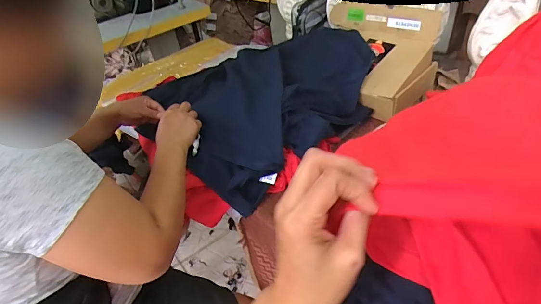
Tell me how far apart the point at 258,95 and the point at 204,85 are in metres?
0.194

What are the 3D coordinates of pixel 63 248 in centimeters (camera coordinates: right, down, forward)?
(-25.0, 11.7, 41.6)

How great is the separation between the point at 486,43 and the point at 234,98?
1.863 ft

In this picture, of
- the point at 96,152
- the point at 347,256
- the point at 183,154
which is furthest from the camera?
the point at 96,152

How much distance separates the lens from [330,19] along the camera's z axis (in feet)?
3.290

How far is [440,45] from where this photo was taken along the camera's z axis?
1414mm

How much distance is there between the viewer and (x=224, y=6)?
5.921 feet

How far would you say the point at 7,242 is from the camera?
15.22 inches

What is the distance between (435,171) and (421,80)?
1.660 ft

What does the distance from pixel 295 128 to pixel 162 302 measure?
1.343ft

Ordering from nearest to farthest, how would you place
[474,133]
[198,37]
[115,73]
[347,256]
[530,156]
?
1. [347,256]
2. [530,156]
3. [474,133]
4. [198,37]
5. [115,73]

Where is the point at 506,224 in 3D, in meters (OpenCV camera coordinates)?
(0.205, 0.063, 0.300)

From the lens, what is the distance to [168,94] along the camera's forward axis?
865 mm

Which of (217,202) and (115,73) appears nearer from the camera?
(217,202)

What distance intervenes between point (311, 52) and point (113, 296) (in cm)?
70.1

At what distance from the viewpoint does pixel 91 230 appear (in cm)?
43.0

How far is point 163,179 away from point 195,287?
22.6 cm

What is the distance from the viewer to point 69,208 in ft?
1.347

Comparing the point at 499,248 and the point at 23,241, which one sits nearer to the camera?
the point at 499,248

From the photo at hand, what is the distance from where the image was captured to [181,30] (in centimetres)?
169.9

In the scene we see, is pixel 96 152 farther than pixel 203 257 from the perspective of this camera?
No

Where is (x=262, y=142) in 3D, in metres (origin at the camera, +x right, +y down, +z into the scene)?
(-0.015, -0.018, 0.653)

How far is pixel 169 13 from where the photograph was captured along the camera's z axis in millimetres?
1337
